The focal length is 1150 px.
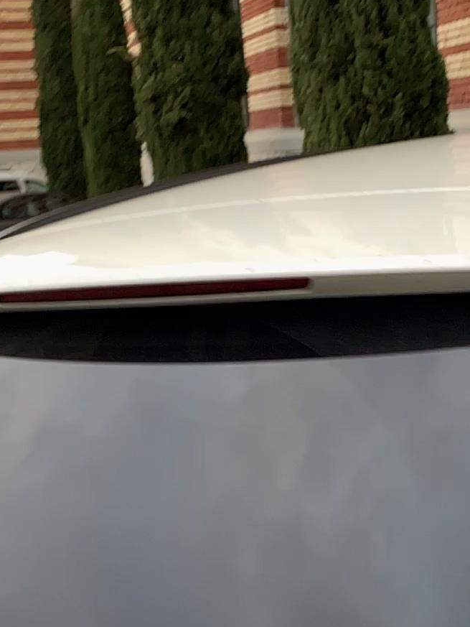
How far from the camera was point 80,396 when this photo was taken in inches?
43.4

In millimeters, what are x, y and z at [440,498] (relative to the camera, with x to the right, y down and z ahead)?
(156, 140, 868)

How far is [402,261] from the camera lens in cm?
95

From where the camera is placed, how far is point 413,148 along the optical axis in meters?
1.55

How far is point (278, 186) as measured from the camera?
1.41 metres

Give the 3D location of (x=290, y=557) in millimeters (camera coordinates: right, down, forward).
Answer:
(43, 186, 889)

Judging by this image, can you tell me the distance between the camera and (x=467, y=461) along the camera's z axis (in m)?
0.88

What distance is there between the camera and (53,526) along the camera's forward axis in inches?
40.0

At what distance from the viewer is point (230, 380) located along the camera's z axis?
1.02 metres

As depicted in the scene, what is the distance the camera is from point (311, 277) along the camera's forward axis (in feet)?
3.19

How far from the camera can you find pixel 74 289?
1.11 meters
